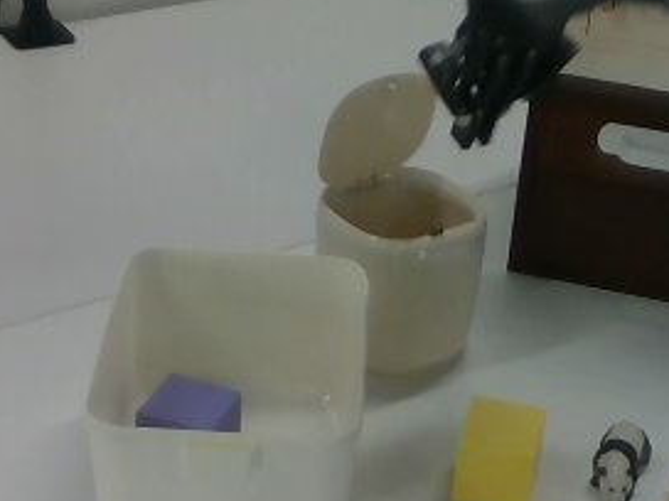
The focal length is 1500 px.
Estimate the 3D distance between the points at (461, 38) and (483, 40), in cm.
1.9
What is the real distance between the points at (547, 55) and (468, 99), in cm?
6.9
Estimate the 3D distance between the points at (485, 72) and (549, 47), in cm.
6.0
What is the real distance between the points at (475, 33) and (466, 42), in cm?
1.4
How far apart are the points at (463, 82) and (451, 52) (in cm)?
5.4
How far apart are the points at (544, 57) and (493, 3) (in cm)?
10.7
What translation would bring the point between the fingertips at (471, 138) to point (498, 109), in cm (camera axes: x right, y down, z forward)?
2.0, -1.9, -2.5
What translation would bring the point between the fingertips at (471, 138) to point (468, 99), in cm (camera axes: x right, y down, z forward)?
-0.3, -2.2, -5.2
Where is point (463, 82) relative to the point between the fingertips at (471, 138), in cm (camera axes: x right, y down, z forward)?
-0.6, -3.6, -4.8
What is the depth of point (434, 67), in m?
1.06
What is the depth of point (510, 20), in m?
1.03
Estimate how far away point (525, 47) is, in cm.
108.0
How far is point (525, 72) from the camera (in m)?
1.10
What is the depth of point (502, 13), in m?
1.02
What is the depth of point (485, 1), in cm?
102.9
